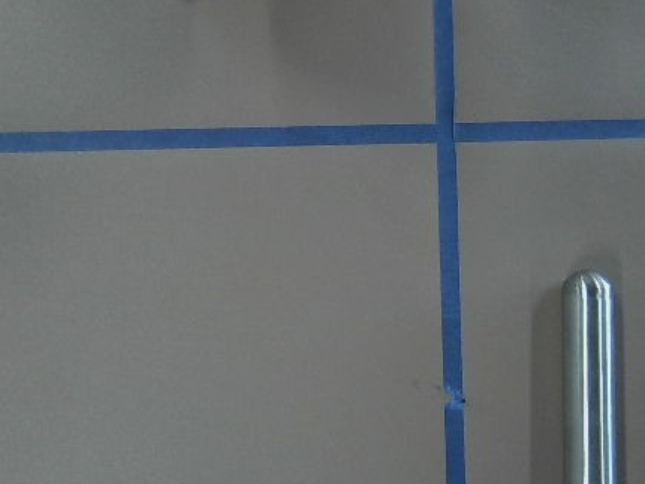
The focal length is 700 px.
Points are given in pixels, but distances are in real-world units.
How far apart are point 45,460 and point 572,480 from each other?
0.861 ft

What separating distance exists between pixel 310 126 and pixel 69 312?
152mm

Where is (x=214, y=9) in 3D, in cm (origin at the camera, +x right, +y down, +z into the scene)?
(-5.4, -11.5, 35.4)

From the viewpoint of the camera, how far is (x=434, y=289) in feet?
1.152

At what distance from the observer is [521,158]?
1.160 feet

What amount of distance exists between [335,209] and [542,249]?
10.7 centimetres

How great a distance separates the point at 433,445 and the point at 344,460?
4.6 cm

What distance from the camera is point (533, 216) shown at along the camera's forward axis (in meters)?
0.352

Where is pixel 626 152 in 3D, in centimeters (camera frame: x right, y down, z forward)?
(15.6, -4.6, 35.4)

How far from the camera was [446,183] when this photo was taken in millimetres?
353

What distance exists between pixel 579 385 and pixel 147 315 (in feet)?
0.717

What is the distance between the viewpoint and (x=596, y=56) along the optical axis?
13.99 inches

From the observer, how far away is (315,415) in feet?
1.146

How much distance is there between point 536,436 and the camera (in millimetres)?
349

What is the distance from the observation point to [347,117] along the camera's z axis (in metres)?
0.353

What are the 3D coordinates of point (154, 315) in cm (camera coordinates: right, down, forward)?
(-8.4, 3.7, 35.0)

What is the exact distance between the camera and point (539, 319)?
0.350 m

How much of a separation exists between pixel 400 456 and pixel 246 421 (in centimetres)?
8.0
